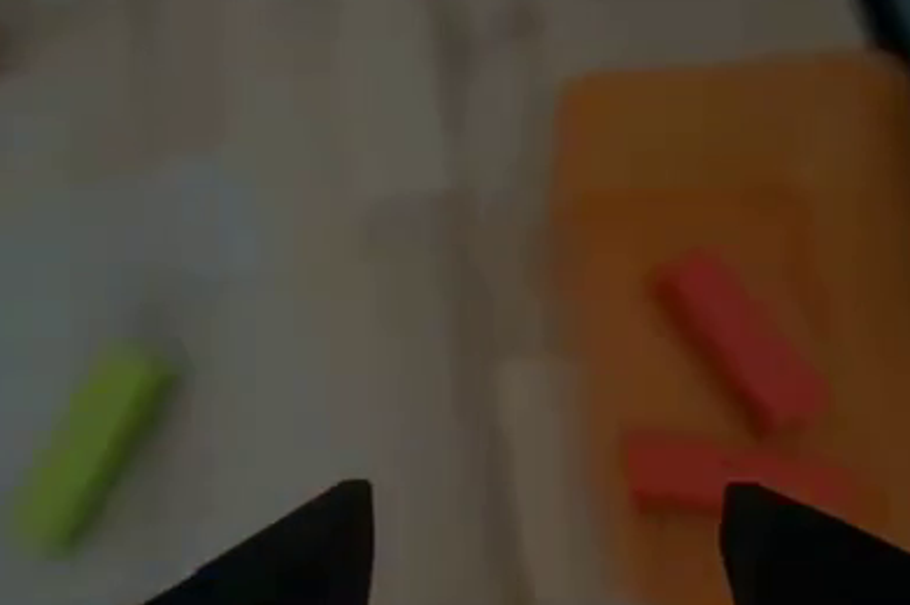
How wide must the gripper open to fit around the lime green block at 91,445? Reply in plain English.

That'd be about 2.6 cm.

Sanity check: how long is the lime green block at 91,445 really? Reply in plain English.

7.8 cm or so.

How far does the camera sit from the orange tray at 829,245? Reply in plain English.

Maybe 30.2 cm.

